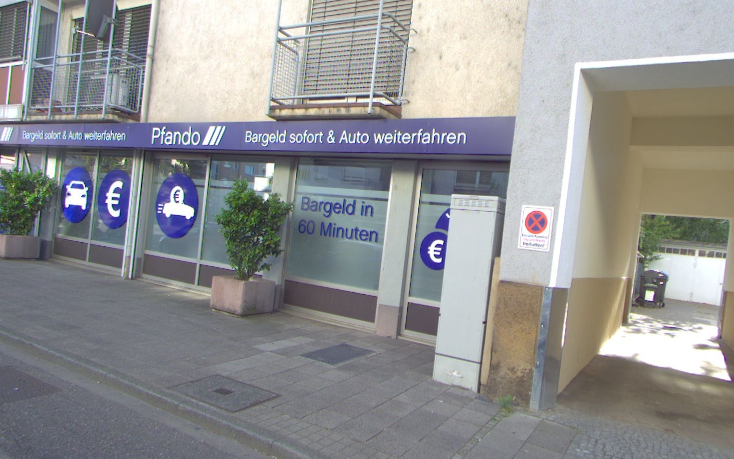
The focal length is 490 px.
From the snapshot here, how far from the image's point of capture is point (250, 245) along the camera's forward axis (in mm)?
7510

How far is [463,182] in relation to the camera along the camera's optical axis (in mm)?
8815

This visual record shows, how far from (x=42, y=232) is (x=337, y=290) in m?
8.32

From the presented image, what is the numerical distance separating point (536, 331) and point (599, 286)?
3.21m

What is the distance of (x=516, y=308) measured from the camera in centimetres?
452

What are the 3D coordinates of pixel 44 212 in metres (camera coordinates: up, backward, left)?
(0.35, -11.94, 7.34)

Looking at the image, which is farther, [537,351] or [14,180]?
[14,180]

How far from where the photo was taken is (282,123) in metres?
7.62

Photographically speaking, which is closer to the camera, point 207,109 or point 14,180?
point 207,109

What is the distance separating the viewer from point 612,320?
939cm

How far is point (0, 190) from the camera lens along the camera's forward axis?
43.8 ft

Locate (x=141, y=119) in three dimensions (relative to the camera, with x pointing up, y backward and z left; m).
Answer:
(2.04, -10.06, 4.34)

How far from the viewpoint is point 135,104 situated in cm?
1033

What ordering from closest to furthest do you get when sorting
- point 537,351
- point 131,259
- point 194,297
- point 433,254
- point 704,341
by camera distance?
point 537,351 → point 433,254 → point 194,297 → point 131,259 → point 704,341

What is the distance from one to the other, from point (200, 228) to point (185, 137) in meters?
1.54

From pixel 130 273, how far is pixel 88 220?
3461 mm

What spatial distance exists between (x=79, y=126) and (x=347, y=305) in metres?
6.97

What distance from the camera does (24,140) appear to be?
11722 mm

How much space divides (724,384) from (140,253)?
10.2m

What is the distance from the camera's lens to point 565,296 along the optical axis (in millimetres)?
4370

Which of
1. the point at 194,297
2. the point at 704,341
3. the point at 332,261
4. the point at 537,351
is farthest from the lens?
the point at 704,341

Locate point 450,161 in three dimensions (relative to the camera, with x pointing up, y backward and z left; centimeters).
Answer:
(86, -647, -111)
